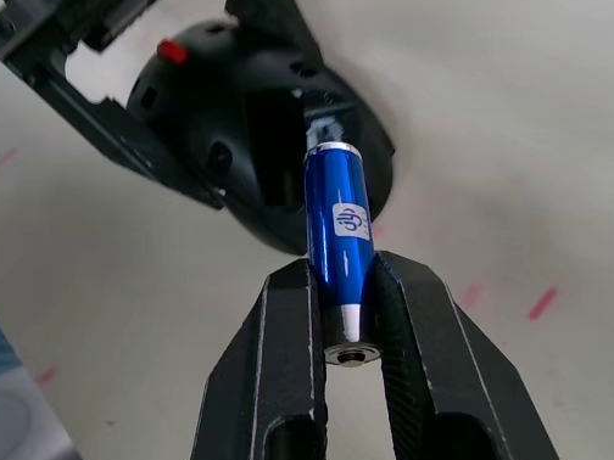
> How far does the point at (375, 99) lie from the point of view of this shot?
About 0.181 metres.
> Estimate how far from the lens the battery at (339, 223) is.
About 0.098 metres.
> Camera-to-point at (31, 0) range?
About 0.136 metres.
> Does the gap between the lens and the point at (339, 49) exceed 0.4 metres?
No.
